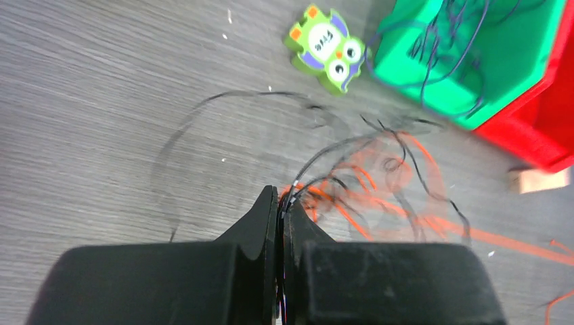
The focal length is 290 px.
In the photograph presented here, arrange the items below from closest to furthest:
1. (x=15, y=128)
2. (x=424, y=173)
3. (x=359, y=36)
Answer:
(x=15, y=128)
(x=359, y=36)
(x=424, y=173)

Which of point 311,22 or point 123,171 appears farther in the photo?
point 311,22

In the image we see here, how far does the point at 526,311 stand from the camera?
34.5 cm

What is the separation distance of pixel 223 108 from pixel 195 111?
2.2 cm

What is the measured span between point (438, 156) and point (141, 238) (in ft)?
0.95

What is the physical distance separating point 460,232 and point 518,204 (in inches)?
3.58

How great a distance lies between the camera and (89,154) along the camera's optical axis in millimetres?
214

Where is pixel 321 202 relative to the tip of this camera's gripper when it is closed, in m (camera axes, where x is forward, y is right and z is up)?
(0.119, 0.034, -0.017)

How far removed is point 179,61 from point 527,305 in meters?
0.46

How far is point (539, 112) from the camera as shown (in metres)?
0.34

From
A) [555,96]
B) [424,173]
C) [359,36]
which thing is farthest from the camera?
[555,96]

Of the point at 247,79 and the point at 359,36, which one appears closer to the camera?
the point at 247,79

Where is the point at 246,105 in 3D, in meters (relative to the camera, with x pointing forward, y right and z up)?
(0.247, -0.034, 0.049)

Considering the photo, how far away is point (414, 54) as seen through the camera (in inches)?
11.14

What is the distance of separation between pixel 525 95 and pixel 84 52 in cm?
35.5

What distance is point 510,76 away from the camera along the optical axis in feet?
0.83

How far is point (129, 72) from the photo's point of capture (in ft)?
0.72

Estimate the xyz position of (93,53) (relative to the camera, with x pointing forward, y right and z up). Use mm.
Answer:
(214, -143, 81)

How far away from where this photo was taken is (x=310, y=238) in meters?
0.09

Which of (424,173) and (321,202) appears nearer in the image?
(321,202)

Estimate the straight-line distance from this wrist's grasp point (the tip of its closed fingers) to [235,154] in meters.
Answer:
0.11

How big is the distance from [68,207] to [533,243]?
47.9cm

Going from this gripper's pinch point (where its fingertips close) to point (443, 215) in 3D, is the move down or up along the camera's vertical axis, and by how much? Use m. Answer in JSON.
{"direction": "down", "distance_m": 0.037}

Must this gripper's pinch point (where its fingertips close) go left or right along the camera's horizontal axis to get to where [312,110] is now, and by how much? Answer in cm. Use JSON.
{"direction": "right", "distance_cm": 2.6}

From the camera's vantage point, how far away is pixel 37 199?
0.20 metres

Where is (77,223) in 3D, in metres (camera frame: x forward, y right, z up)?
(0.213, -0.154, -0.044)

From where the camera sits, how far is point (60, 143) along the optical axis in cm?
20.9
